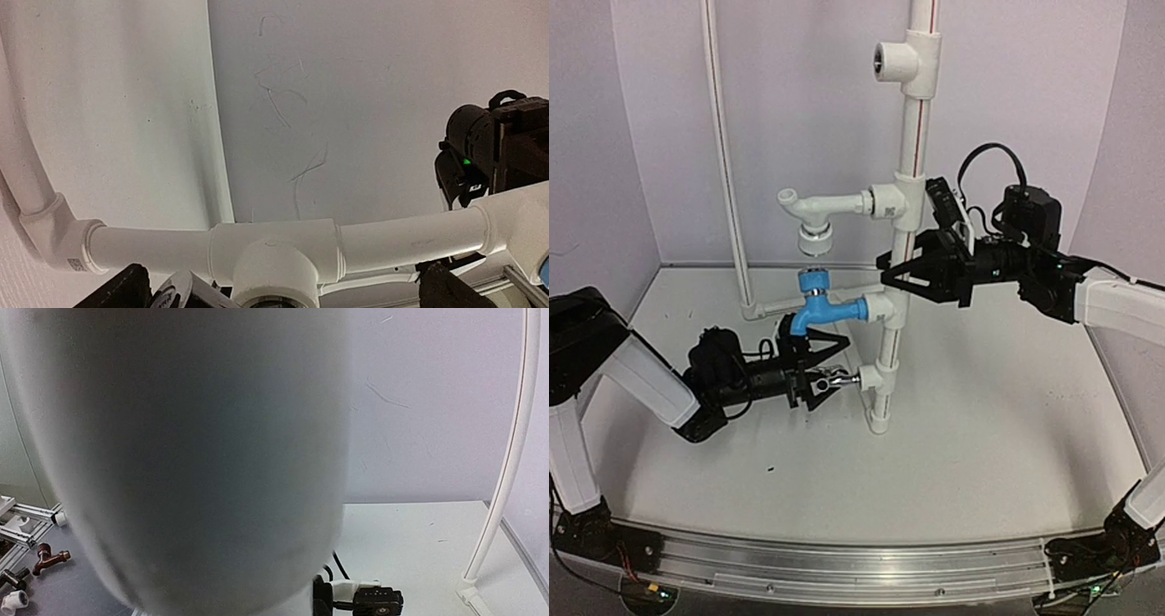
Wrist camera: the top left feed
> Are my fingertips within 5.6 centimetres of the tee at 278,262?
yes
